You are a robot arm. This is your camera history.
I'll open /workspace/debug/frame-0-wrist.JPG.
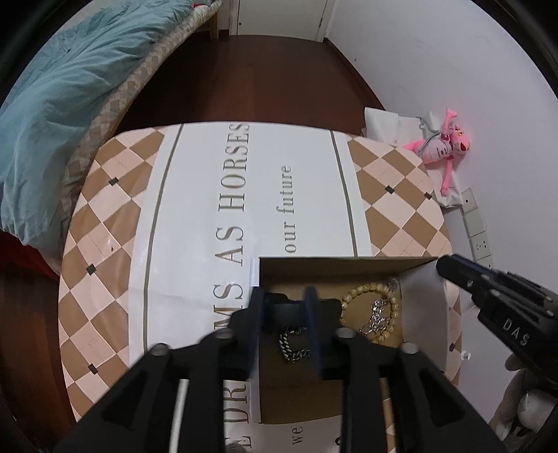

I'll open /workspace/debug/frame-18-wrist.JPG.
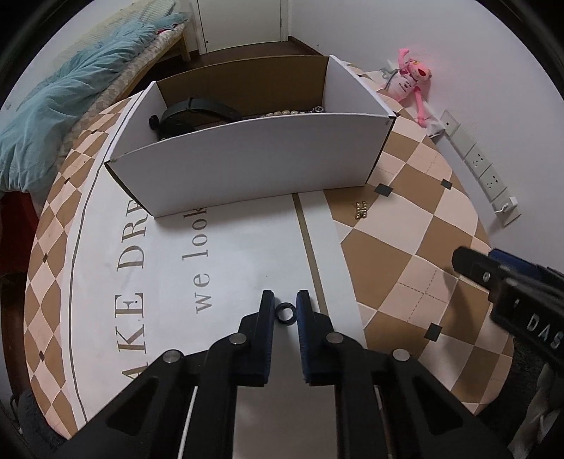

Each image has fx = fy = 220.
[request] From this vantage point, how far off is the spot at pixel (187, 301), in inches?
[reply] About 5.1 inches
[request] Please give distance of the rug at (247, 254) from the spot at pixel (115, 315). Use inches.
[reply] About 4.6 inches
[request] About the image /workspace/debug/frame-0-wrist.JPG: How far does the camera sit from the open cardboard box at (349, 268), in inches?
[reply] About 7.2 inches
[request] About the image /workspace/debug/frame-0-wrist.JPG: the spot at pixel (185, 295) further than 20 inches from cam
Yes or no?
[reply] No
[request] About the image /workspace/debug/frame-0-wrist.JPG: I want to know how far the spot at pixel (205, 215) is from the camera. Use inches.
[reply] About 8.7 inches
